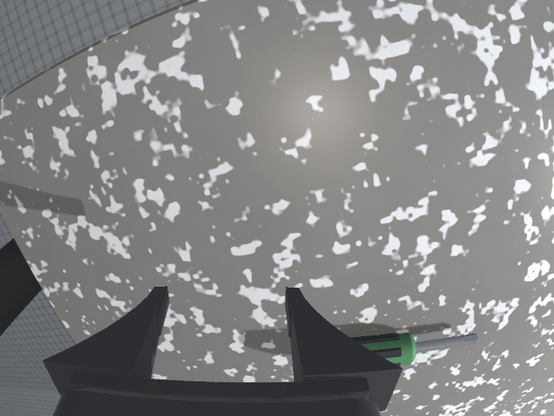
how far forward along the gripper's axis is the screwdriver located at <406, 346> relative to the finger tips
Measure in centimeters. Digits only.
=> 2.0
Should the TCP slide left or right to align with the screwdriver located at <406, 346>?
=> right
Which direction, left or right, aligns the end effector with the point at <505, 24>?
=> right
